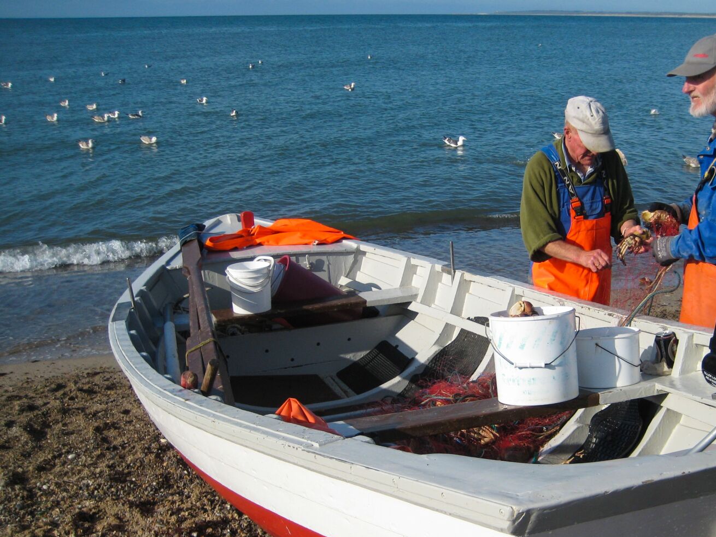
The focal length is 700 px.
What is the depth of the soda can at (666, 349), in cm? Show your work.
Endpoints: (674, 332), (667, 367)
True span ≈ 19.2 cm
Span in pixels = sqrt((674 - 667)^2 + (367 - 332)^2) = 36 px
Distance = focal length * true span / span in pixels = 700 * 19.2 / 36 = 373.3 cm
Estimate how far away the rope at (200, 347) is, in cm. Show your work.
Endpoints: (186, 360), (215, 339)
True span ≈ 20.5 cm
Span in pixels = sqrt((215 - 186)^2 + (360 - 339)^2) = 36 px
Distance = focal length * true span / span in pixels = 700 * 20.5 / 36 = 398.6 cm
